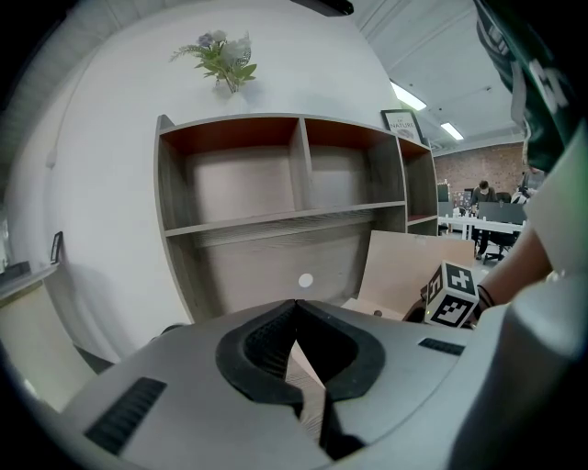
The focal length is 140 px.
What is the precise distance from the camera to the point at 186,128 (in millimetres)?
199

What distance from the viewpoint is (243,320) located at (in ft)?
0.235

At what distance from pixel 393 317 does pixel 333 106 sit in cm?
76.3

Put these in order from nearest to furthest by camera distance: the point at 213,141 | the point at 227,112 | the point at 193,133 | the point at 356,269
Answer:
1. the point at 193,133
2. the point at 213,141
3. the point at 227,112
4. the point at 356,269

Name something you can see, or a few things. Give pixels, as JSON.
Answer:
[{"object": "plant", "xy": [223, 54]}]

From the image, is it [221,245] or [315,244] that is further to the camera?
[315,244]

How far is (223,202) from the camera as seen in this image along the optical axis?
354 millimetres

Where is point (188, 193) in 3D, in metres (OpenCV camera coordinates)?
(-0.291, -0.110, 0.317)

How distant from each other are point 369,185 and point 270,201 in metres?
0.372

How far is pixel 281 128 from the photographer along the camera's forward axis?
0.934 feet

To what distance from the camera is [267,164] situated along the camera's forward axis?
0.372m

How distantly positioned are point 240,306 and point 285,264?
0.190 meters

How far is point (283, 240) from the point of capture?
0.400 metres

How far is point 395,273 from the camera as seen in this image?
381 mm

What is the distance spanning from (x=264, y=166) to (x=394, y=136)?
421 millimetres

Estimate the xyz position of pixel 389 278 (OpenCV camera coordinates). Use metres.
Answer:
(0.306, 0.148, 0.393)

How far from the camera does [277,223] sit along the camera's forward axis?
1.248ft
